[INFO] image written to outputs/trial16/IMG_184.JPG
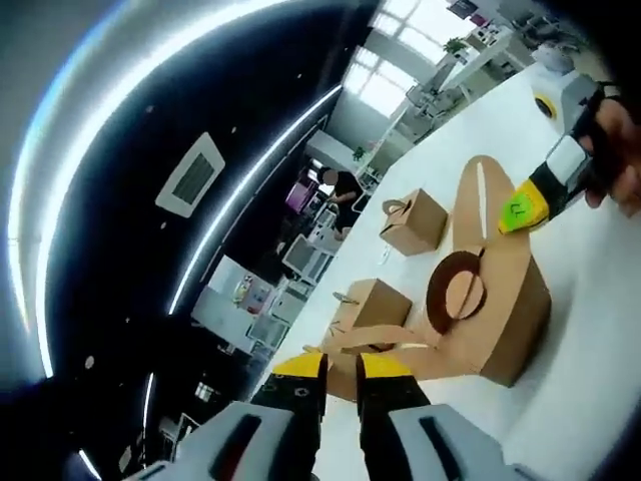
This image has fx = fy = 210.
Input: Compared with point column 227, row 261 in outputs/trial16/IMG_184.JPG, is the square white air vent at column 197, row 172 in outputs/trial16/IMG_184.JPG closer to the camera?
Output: yes
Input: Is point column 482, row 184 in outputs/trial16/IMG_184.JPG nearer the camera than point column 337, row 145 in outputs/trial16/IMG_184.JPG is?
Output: yes
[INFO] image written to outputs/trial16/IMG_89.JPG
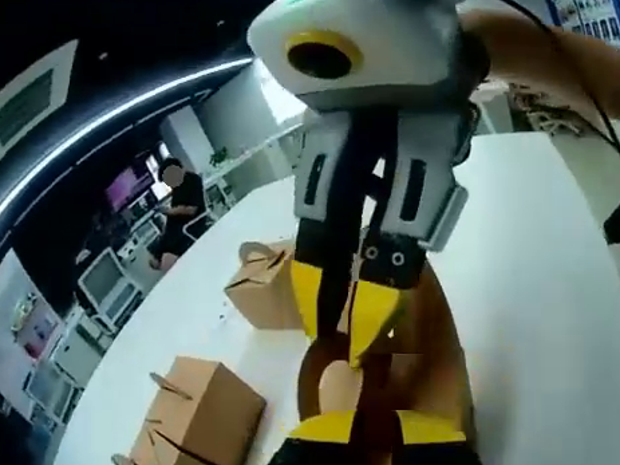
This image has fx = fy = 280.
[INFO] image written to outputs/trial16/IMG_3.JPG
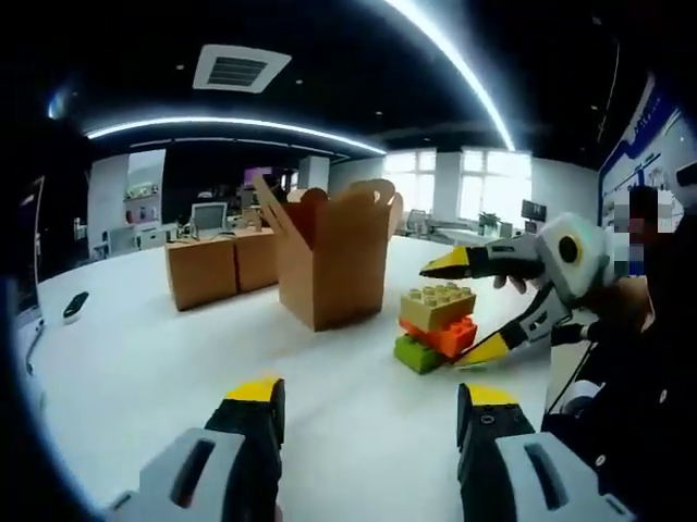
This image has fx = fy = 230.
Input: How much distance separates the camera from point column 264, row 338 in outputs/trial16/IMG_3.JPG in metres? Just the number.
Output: 0.20
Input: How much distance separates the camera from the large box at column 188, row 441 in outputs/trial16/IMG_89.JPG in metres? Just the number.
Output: 0.19
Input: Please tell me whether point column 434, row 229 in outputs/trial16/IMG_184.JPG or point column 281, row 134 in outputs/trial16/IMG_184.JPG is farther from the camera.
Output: point column 281, row 134 in outputs/trial16/IMG_184.JPG
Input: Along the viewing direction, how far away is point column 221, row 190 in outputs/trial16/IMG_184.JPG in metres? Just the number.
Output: 3.04
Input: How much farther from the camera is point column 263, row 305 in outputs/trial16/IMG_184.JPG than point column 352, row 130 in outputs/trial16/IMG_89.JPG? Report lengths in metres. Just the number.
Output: 3.69
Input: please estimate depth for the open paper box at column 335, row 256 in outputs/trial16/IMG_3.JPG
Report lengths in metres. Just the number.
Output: 0.21
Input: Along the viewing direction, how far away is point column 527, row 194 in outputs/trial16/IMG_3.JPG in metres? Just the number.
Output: 3.41
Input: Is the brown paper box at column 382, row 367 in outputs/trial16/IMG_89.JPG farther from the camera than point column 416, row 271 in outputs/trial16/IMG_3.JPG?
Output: no
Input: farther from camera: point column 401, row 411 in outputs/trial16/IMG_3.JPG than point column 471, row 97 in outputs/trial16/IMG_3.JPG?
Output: no
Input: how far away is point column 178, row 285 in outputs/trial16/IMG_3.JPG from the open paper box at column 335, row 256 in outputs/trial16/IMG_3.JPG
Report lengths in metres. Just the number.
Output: 0.21
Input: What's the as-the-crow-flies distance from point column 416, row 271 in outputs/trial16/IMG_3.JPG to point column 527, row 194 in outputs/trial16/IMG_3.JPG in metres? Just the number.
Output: 4.49
